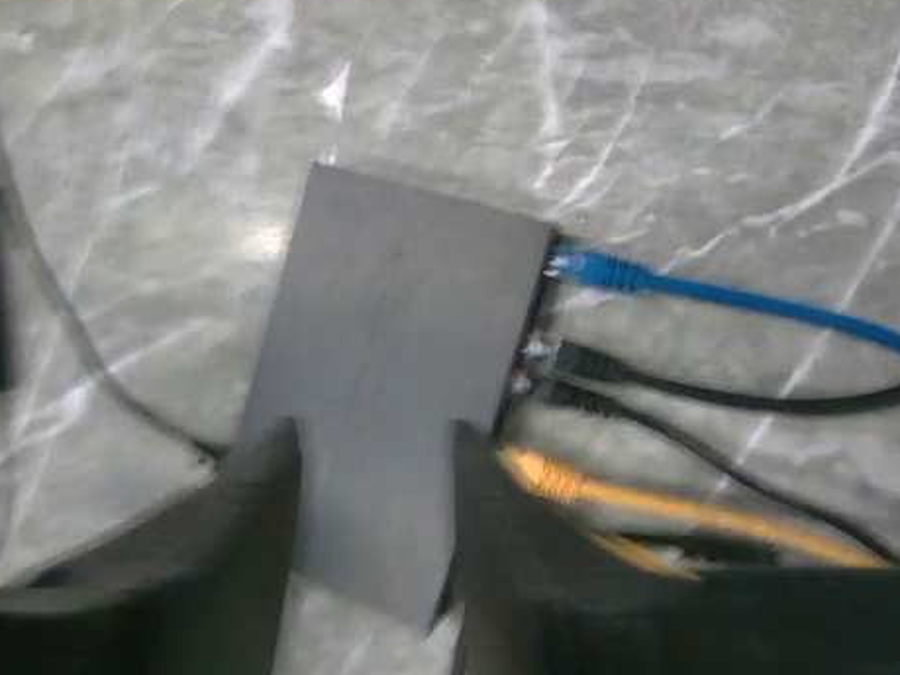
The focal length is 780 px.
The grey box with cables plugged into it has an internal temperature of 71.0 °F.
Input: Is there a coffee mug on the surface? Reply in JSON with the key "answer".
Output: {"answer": "no"}
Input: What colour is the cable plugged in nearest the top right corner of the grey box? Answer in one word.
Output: Blue
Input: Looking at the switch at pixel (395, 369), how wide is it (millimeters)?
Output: Just about 96 mm.
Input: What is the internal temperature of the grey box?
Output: 71.0 °F
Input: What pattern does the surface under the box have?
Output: It has a grey marble-like pattern with white veins.
